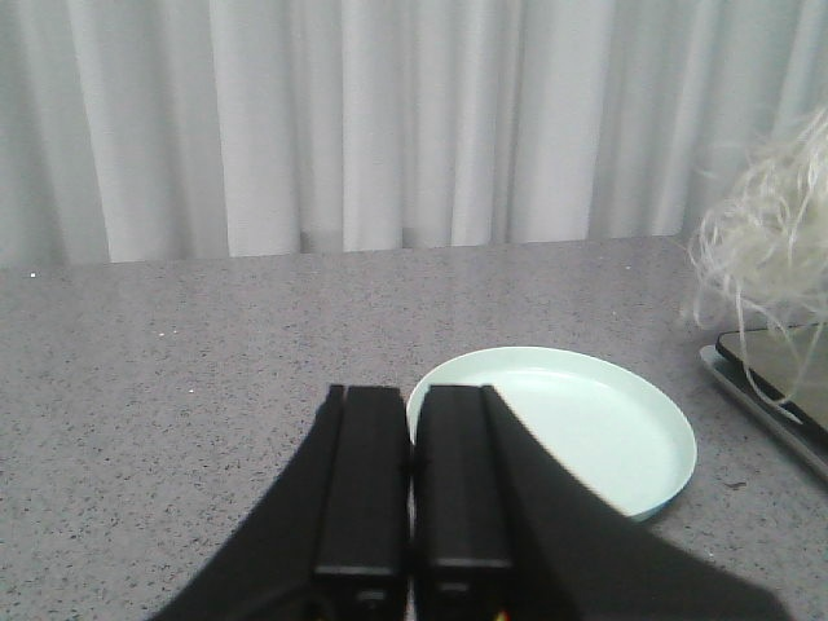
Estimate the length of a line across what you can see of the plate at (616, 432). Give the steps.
True span ~ 19.0 cm
Opposite edges: (430, 371), (694, 467)
Apparent span = sqrt((694 - 430)**2 + (467 - 371)**2) = 281 px
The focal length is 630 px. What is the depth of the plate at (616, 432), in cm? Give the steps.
Distance from the camera = focal length * true span / apparent span = 630 * 19.0 / 281 = 42.6 cm
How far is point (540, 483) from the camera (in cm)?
8.1
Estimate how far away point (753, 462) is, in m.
0.423
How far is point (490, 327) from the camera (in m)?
0.602
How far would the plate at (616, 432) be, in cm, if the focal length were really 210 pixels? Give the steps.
Distance from the camera = focal length * true span / apparent span = 210 * 19.0 / 281 = 14.2 cm
